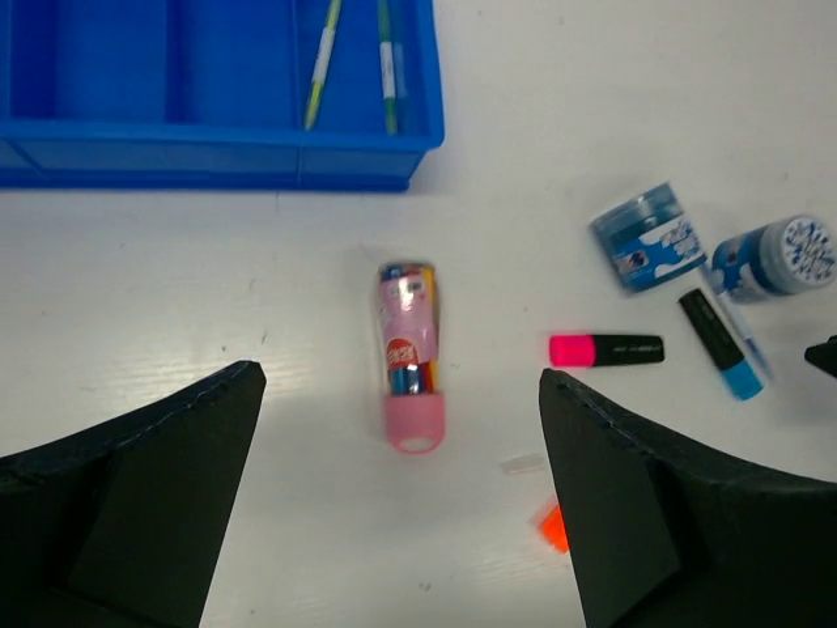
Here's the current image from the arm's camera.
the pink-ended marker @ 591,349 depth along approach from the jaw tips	16.2 cm
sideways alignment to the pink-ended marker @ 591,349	14.4 cm right
